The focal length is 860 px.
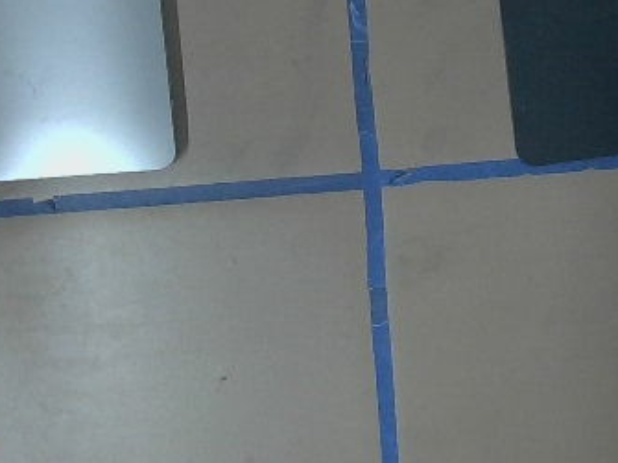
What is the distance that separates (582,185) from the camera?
18.65 inches

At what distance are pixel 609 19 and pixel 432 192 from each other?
13.3 cm

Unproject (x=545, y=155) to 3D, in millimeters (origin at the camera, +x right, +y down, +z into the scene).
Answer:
(131, -42, 470)

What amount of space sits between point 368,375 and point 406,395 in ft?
0.084

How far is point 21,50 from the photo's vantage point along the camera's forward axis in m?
0.459

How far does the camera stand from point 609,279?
19.05 inches

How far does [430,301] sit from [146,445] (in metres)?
0.186

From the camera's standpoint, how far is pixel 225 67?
1.530ft

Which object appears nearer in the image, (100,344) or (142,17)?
(142,17)

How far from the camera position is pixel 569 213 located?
0.477 meters

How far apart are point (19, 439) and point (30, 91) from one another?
0.670ft

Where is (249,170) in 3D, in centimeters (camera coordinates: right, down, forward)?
(-3.3, -3.4, 47.7)

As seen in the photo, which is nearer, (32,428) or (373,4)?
(373,4)

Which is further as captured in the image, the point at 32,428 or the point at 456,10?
the point at 32,428

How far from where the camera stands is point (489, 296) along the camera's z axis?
0.488 m

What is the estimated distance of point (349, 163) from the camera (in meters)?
0.475

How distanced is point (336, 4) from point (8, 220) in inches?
8.61

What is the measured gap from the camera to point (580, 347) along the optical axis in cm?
49.2

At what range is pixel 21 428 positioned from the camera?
510 millimetres

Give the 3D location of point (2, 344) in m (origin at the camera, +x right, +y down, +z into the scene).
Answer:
(-0.176, 0.064, 0.500)

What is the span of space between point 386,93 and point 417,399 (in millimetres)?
178
